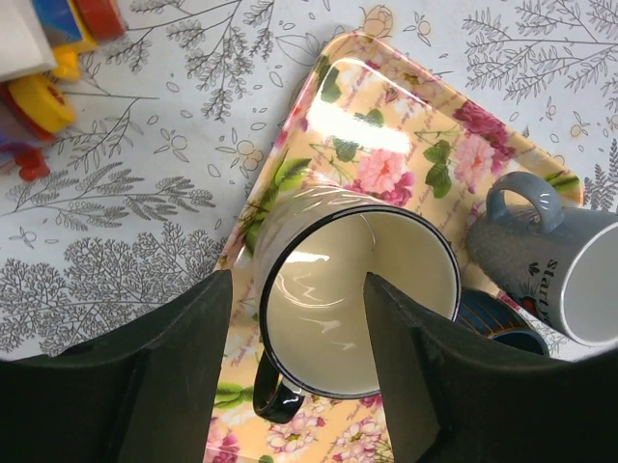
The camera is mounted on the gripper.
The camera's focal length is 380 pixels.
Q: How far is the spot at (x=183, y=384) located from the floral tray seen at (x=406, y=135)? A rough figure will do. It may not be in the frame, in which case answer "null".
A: 0.20 m
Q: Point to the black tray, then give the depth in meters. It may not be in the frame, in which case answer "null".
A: null
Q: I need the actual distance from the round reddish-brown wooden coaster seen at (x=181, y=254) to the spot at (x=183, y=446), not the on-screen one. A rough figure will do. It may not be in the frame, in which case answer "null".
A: null
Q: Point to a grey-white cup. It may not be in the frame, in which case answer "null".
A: (x=570, y=271)
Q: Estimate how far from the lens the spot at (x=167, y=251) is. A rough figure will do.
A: 0.23 m
